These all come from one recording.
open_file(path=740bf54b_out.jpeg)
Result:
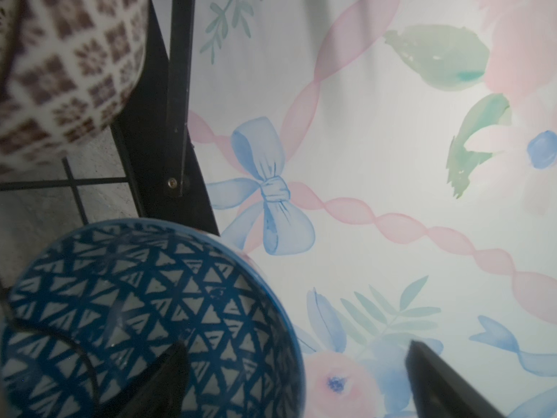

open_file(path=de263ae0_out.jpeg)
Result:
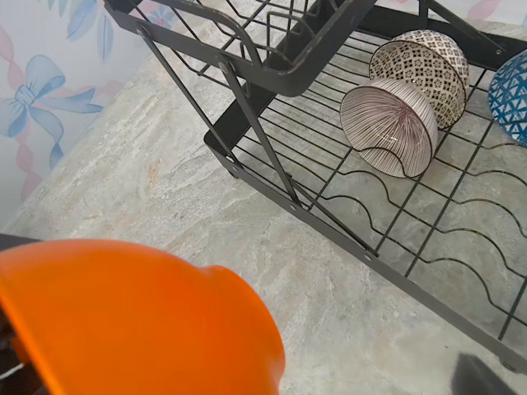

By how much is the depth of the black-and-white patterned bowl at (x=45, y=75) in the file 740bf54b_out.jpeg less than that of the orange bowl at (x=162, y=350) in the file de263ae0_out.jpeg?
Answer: 2.5 centimeters.
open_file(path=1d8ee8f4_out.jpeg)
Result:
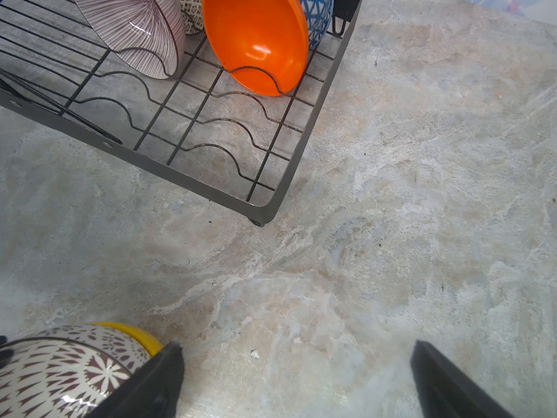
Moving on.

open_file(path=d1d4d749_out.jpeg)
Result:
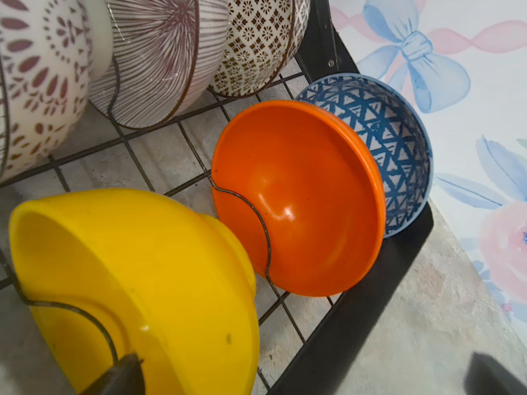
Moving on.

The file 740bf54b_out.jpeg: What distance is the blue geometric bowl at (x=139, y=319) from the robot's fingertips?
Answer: 9.3 centimeters.
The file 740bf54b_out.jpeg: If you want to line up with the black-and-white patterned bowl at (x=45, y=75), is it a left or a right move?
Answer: Left.
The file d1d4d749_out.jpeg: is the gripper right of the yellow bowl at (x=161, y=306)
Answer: Yes.
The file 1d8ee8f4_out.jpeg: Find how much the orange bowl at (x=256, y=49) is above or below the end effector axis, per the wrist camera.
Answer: Up by 12.2 centimeters.
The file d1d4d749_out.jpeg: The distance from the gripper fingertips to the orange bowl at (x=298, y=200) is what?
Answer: 13.2 centimeters.
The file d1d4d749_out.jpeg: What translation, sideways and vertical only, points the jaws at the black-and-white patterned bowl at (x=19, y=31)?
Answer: Left by 8.1 centimeters, then up by 7.9 centimeters.
